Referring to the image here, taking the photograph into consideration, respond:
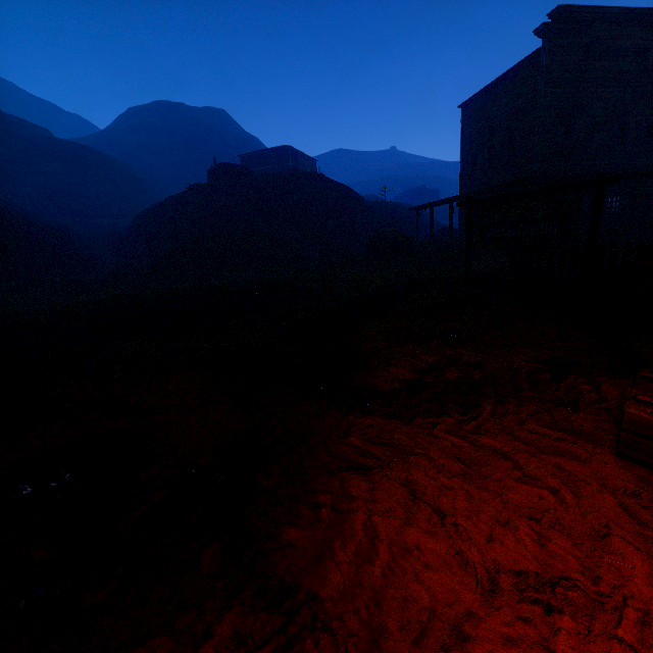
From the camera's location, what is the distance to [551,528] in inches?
66.3

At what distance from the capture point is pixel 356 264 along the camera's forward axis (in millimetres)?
18797

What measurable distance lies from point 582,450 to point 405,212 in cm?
3980

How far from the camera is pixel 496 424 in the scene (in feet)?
8.57

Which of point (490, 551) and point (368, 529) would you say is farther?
point (368, 529)

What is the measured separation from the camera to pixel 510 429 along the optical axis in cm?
256

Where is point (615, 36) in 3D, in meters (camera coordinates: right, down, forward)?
(16.76, -16.82, 18.92)

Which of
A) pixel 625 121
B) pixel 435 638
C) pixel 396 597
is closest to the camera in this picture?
pixel 435 638

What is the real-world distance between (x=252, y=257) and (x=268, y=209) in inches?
330

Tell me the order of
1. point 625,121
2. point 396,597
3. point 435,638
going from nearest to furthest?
point 435,638 → point 396,597 → point 625,121

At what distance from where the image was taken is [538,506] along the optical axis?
1826 mm

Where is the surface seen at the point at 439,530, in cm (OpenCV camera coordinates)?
(60, 108, 173)

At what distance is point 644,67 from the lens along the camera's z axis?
1967 cm

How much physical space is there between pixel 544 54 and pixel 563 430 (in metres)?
24.9

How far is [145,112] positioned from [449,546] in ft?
332

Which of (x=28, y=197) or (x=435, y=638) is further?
(x=28, y=197)

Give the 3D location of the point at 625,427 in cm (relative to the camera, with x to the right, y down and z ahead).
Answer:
(190, 64, 207)

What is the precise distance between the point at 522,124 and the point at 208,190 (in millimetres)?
25374

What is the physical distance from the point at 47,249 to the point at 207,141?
62.8m

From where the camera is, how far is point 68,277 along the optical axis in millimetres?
22000

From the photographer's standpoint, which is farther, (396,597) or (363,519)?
(363,519)

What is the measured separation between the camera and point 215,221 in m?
26.8

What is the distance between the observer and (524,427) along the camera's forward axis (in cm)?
254
